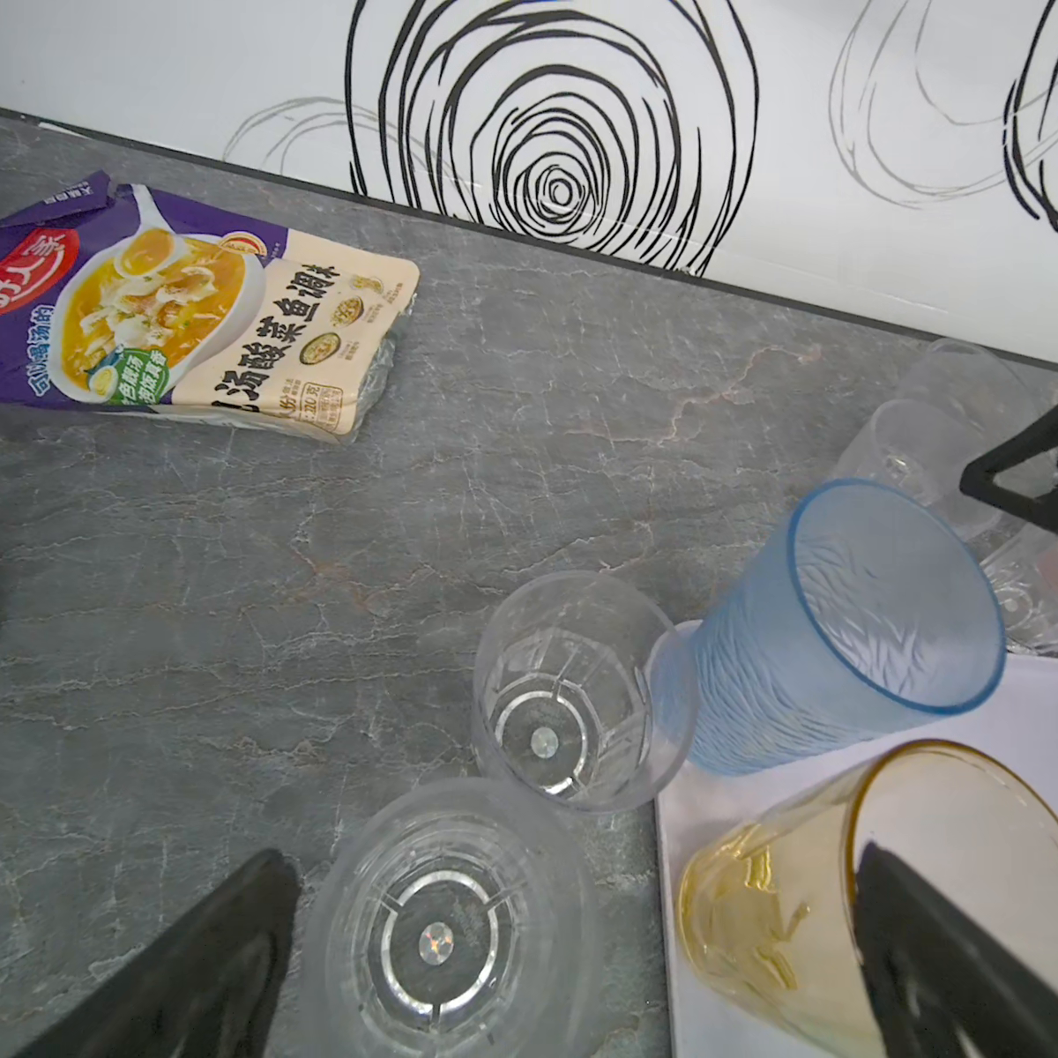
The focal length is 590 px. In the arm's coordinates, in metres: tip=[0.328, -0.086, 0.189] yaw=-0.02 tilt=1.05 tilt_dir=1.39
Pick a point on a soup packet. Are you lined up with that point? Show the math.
Soup packet: pixel (126, 299)
Where the gripper would land if lowered vertically: (456, 908)
Error right in the picture ~ -0.208 m
Error up in the picture ~ 0.267 m
Picture right, in the arm's axes = (cos(yaw), sin(yaw)) = (cos(-0.02), sin(-0.02)) = (1.000, -0.020)
Picture up, in the arm's axes = (-sin(yaw), cos(yaw)) = (0.020, 1.000)
Move = error right * picture right + error up * picture up = -0.208 * (1.000, -0.020) + 0.267 * (0.020, 1.000) = (-0.203, 0.271) m
Target = tip + move = (0.328, -0.086) + (-0.203, 0.271) = (0.125, 0.185) m
Distance to move = sqrt((-0.203)**2 + 0.271**2) = 0.339 m
Lined up (within 0.02 m)? 0.339 >= 0.02, so no
